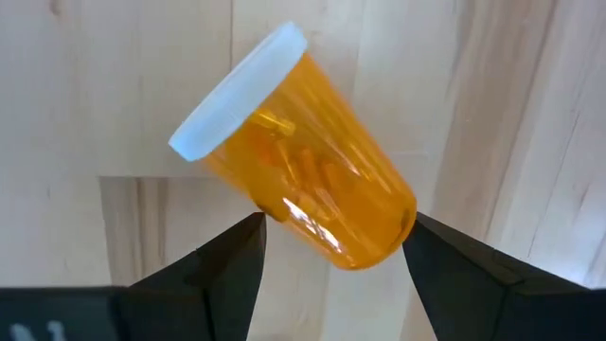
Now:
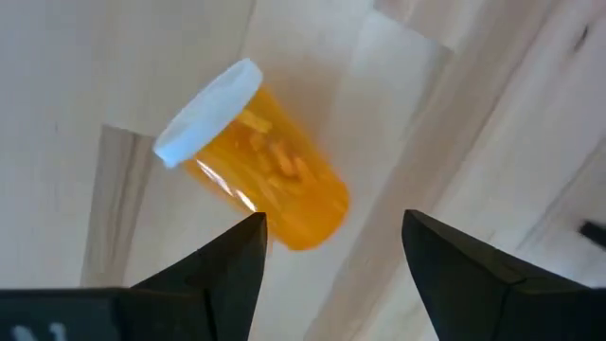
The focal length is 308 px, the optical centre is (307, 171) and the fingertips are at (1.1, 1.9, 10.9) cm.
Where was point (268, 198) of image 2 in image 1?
[306, 207]
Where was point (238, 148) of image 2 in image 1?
[263, 152]
